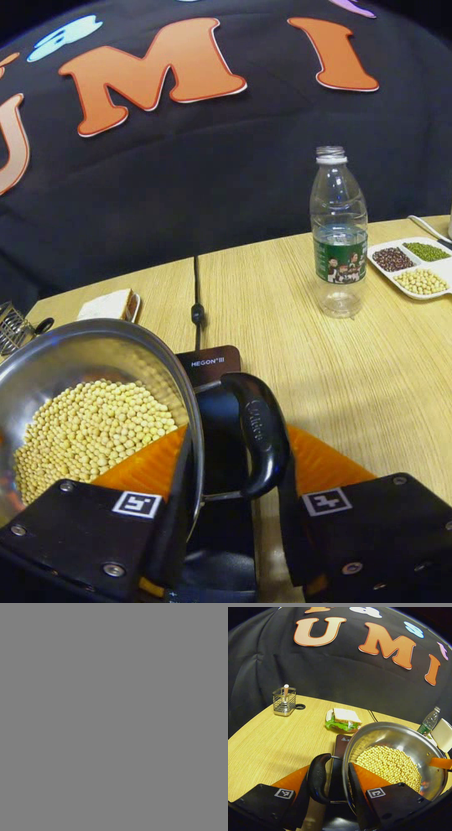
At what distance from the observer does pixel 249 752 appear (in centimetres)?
19.1

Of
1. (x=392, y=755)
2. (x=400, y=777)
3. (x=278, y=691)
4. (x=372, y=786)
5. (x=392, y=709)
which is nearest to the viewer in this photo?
(x=372, y=786)

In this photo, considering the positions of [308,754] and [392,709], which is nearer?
[308,754]

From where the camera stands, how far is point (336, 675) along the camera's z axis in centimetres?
53.3

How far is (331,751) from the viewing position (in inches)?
11.51

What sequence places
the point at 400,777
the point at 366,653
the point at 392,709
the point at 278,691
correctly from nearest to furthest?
the point at 400,777
the point at 278,691
the point at 366,653
the point at 392,709

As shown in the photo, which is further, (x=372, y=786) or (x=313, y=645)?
(x=313, y=645)

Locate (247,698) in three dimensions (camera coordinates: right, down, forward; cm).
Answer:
(-59.3, -16.0, 43.9)

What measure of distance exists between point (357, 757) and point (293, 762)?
0.165m

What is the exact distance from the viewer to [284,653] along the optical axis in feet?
1.399

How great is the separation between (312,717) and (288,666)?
0.412 m

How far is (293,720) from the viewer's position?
0.384 metres

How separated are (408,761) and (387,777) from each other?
4.13 inches

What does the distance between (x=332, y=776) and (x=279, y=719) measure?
0.339 meters

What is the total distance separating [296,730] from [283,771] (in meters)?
0.181

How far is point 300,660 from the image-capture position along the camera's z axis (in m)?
0.469

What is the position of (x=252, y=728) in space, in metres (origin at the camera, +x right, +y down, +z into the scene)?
(-0.324, 0.039, 0.273)

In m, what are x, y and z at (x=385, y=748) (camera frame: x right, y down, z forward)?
(0.119, 0.085, 0.236)

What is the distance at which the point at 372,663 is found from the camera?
476 millimetres

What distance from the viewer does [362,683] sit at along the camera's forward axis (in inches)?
21.59

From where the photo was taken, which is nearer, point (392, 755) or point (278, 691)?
point (392, 755)

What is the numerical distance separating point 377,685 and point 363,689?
0.094 meters

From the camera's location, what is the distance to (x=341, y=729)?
389 mm
